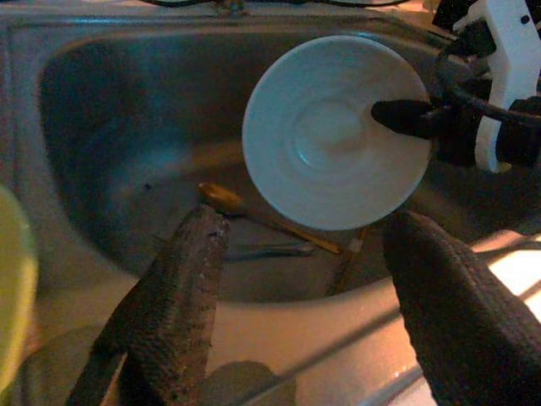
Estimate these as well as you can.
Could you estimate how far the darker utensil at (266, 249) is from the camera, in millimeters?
401mm.
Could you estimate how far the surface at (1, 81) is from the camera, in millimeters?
246mm.
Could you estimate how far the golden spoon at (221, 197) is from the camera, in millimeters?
433mm.
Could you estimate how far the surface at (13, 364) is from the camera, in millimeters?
107mm.
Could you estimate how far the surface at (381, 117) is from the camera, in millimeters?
300mm.
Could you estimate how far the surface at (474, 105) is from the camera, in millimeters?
211mm.
